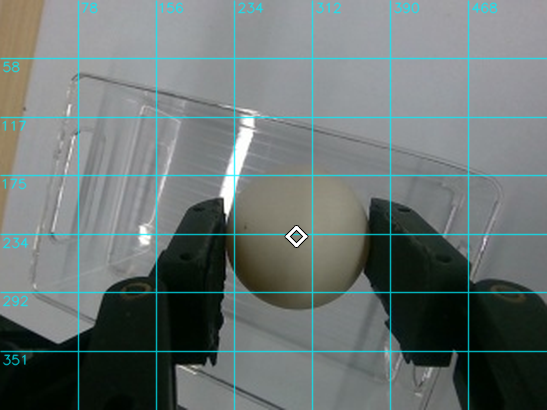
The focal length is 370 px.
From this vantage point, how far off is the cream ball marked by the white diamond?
0.092 meters.

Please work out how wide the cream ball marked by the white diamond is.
0.037 meters.

